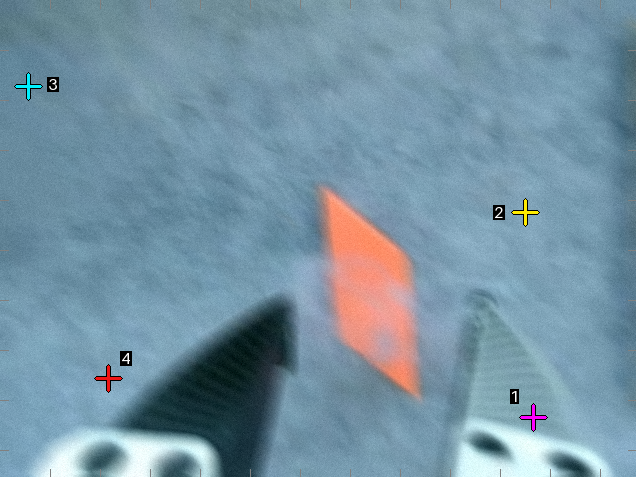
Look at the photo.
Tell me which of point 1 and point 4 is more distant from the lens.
Point 4
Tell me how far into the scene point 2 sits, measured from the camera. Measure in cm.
~14.2 cm
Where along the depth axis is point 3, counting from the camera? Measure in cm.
~15.3 cm
